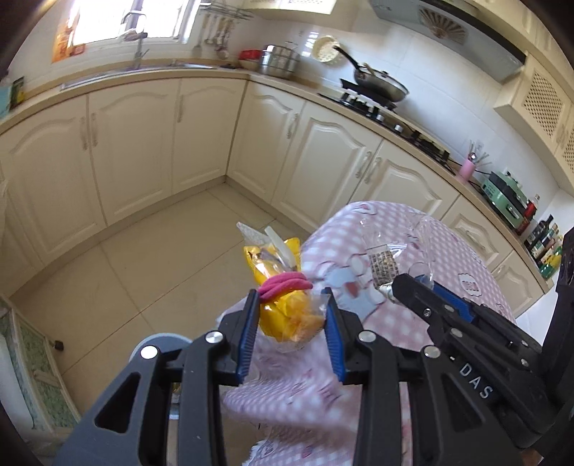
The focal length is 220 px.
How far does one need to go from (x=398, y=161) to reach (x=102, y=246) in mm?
1467

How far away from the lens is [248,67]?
128.6cm

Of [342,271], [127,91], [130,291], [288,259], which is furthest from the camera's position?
[130,291]

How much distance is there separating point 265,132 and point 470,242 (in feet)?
3.884

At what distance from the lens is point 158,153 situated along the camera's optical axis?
0.878 m

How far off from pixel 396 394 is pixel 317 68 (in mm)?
1749

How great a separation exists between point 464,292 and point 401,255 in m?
0.165

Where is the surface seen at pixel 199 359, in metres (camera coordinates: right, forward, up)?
(-0.031, 0.064, -0.042)

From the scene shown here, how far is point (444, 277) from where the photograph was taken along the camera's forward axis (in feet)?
1.021

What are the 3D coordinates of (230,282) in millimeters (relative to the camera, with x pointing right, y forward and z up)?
(-271, 989, -201)

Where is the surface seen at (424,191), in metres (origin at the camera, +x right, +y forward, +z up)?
(0.578, 0.802, 0.206)

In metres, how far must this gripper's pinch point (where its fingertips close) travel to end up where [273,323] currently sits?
0.020

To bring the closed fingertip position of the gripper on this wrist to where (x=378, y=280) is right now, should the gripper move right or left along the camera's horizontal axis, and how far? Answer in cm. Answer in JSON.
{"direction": "right", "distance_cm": 7.4}

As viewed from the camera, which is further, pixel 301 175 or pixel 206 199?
pixel 206 199

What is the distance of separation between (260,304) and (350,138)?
0.954 meters

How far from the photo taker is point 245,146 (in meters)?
1.238

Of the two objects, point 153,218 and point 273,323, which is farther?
point 153,218

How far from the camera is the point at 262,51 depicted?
111.1 centimetres

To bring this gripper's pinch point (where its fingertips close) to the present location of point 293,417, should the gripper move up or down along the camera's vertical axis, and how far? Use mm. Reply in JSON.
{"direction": "down", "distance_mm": 165}

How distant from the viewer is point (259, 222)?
1.324 m

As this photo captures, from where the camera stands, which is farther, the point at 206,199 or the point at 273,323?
the point at 206,199

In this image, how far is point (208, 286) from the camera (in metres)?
0.935

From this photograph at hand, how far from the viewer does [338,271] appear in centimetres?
24.2

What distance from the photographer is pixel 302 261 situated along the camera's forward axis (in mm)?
275

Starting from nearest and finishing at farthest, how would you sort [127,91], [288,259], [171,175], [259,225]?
[288,259], [127,91], [171,175], [259,225]

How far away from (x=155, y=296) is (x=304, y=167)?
94.7 cm

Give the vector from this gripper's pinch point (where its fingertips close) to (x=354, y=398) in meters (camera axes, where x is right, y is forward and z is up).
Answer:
(0.056, 0.016, -0.100)
